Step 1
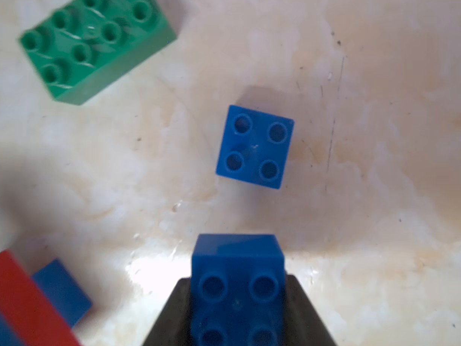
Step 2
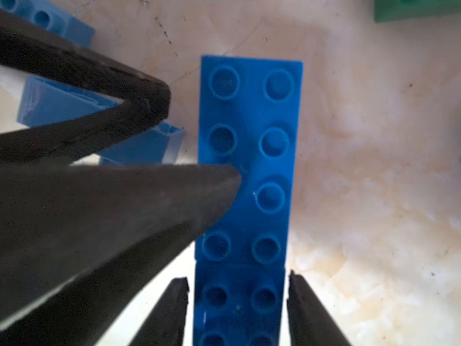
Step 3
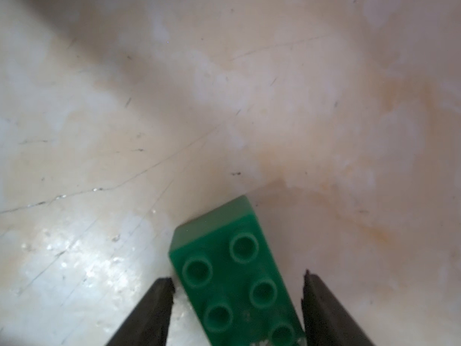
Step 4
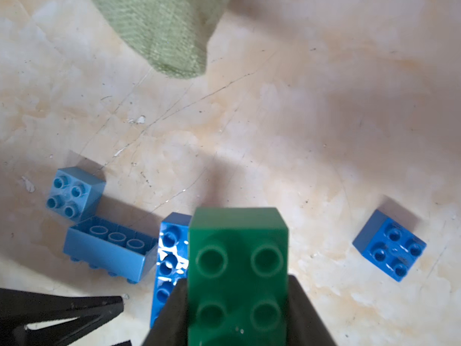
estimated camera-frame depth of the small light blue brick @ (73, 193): 20.4 centimeters
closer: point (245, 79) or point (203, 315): point (203, 315)
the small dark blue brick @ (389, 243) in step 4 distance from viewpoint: 17.9 centimeters
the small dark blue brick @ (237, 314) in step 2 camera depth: 8.8 centimeters
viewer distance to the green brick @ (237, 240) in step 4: 8.3 centimeters
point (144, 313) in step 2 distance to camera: 15.9 centimeters
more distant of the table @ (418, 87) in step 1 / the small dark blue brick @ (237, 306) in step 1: the table
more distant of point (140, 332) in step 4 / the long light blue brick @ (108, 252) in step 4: point (140, 332) in step 4
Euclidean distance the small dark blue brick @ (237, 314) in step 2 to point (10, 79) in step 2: 15.9 centimeters
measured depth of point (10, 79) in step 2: 13.4 centimeters
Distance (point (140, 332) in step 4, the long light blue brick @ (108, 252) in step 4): 8.5 centimeters
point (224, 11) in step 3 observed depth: 9.5 centimeters
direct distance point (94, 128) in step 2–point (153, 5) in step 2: 7.6 centimeters
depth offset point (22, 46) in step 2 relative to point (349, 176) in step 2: -8.0 centimeters
